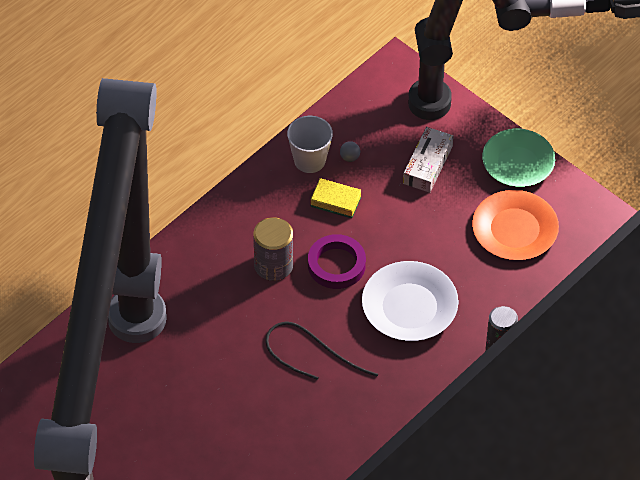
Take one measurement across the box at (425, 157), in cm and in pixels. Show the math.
Real size ≈ 6.1 cm
Opposite edges: (414, 152), (442, 166)
Size in pixels = √((442 - 414)² + (166 - 152)²) = 31 px
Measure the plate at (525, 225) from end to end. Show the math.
Real size ≈ 16.3 cm
Opposite edges: (473, 225), (558, 225)
Size in pixels = 558 - 473 = 85 px
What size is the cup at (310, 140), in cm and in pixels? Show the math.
Real size ≈ 10.8 cm
Opposite edges: (310, 116), (310, 172)
Size in pixels = 172 - 116 = 56 px
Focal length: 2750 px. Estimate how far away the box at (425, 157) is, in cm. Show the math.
Depth = focal length × real size / size in pixels = 2750 × 6.1 / 31 = 541.1 cm
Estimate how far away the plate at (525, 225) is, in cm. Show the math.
Depth = focal length × real size / size in pixels = 2750 × 16.3 / 85 = 527.4 cm
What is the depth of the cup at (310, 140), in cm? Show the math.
Depth = focal length × real size / size in pixels = 2750 × 10.8 / 56 = 530.4 cm
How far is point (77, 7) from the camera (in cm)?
654.8
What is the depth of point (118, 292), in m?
5.00
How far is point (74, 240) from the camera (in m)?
6.15
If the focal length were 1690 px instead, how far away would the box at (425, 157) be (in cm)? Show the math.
Depth = focal length × real size / size in pixels = 1690 × 6.1 / 31 = 332.5 cm
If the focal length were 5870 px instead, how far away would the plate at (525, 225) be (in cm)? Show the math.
Depth = focal length × real size / size in pixels = 5870 × 16.3 / 85 = 1125.7 cm
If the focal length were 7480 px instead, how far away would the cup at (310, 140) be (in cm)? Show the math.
Depth = focal length × real size / size in pixels = 7480 × 10.8 / 56 = 1442.6 cm
